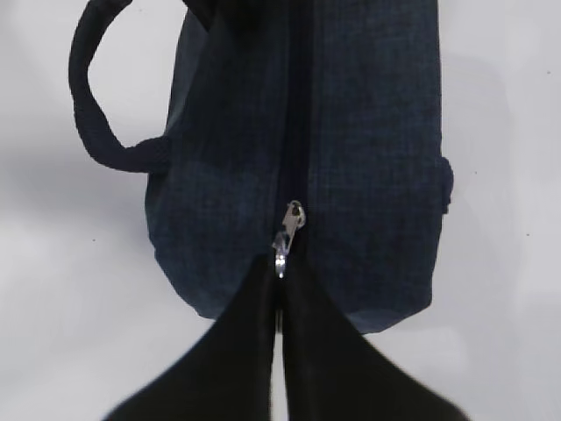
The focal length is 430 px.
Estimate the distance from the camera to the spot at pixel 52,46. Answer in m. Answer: 0.357
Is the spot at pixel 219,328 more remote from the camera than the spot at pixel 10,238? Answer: No
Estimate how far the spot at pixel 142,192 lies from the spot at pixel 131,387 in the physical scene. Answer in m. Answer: 0.142
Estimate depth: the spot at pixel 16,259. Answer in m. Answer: 0.314
